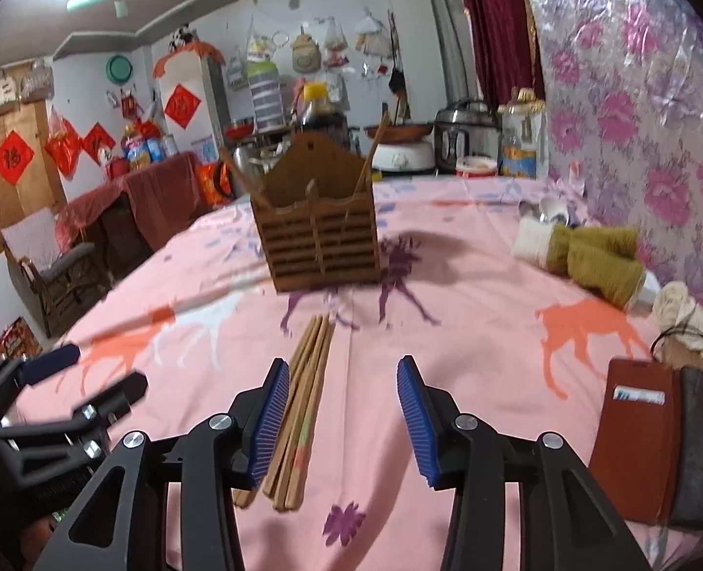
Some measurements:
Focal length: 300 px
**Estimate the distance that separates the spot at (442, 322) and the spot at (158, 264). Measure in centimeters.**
59.1 centimeters.

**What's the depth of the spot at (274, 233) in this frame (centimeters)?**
35.2 centimeters.

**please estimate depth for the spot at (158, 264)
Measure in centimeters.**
56.3 centimeters.

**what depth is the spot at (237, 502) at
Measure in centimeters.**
15.7 centimeters.

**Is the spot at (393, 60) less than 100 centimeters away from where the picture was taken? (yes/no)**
No.

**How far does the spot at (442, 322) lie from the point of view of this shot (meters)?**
0.298 meters.

